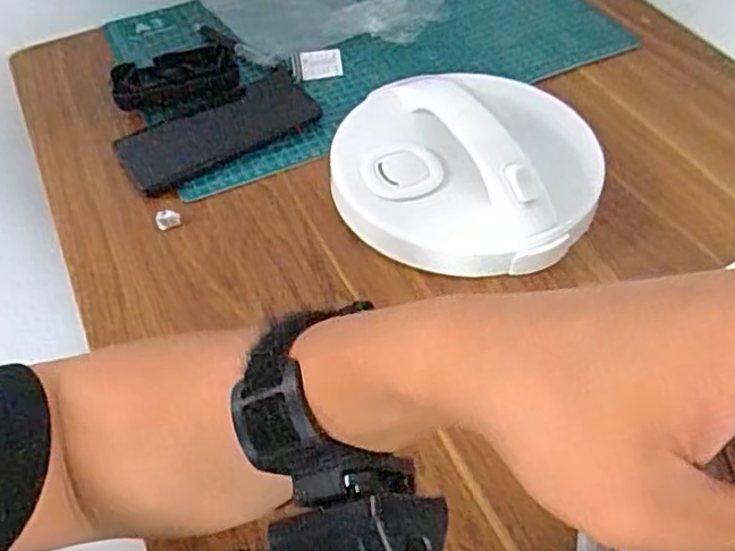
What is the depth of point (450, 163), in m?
0.513
